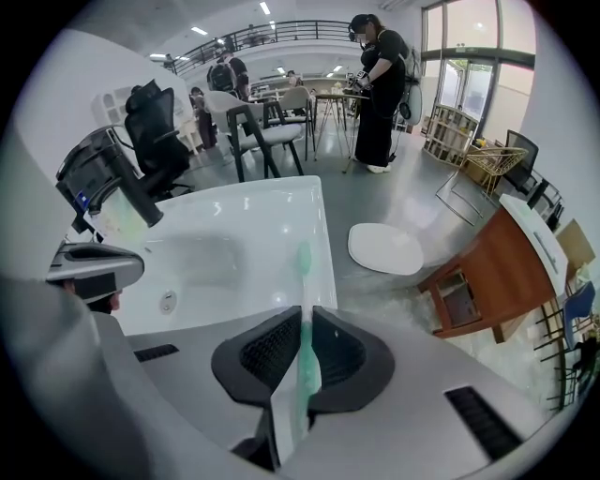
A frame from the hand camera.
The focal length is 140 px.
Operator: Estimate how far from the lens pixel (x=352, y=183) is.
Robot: 1110 mm
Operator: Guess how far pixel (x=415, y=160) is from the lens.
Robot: 1502 mm
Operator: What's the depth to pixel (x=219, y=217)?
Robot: 202 mm
